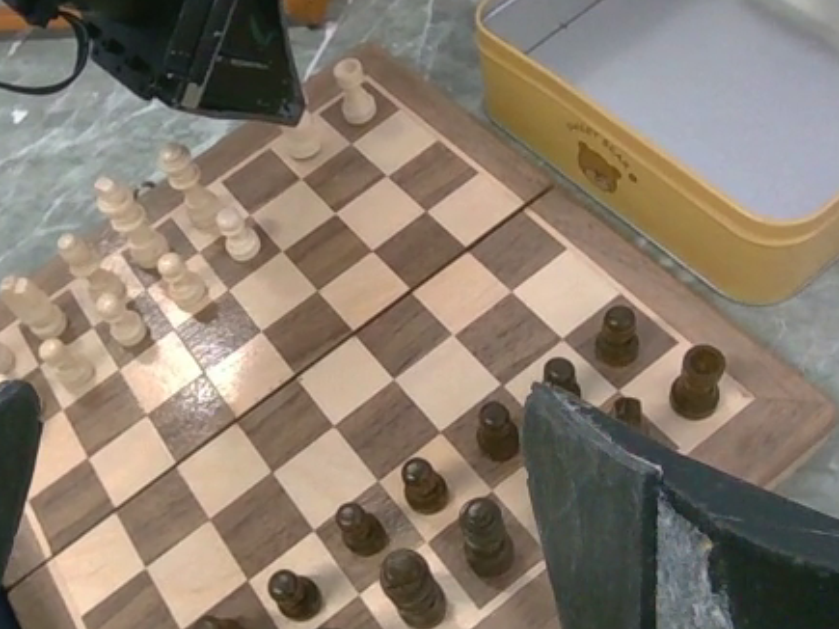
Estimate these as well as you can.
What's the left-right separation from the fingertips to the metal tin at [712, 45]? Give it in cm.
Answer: right: 20.6
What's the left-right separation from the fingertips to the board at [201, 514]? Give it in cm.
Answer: left: 3.8
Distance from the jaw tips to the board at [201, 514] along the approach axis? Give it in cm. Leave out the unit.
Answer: 6.8
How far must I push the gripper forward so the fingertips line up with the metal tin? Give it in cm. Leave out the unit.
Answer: 28.7
